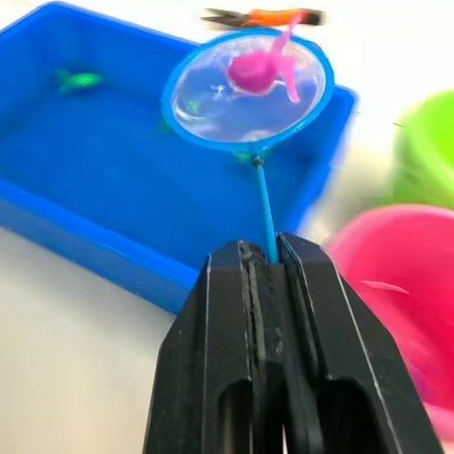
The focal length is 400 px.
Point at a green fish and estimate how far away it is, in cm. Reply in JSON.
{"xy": [70, 82], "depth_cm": 37.3}
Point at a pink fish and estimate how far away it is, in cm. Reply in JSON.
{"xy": [254, 72], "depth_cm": 18.7}
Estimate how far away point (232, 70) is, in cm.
18.8
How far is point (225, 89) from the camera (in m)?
0.188
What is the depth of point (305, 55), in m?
0.188
